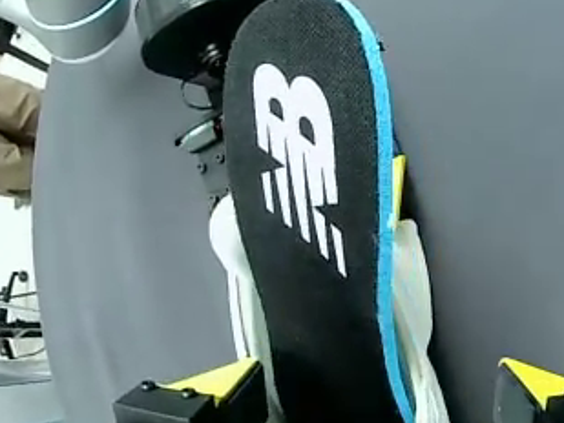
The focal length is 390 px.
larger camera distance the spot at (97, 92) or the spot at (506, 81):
The spot at (97, 92)
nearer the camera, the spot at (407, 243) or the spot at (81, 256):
The spot at (407, 243)
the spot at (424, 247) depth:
0.212 meters
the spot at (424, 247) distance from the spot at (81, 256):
0.342 meters
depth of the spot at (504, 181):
0.196 meters
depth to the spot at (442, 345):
0.196 meters
